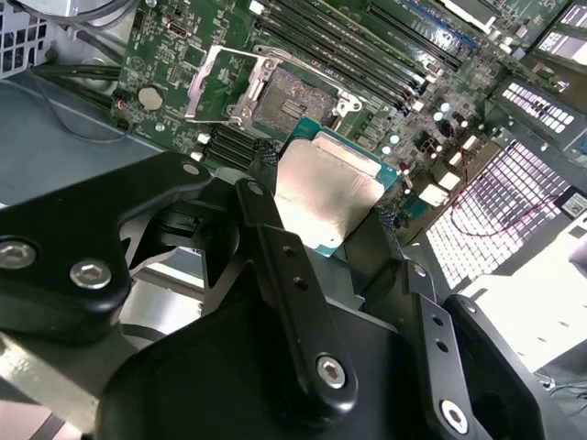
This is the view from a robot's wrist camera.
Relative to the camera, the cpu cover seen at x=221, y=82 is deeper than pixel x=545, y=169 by 2.1 in.
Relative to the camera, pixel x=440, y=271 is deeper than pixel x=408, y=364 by 8.9 in.
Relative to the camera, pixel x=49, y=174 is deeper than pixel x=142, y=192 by 6.3 in.
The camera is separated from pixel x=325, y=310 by 3.0 in.
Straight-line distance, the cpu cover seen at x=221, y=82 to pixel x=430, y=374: 11.4 in.
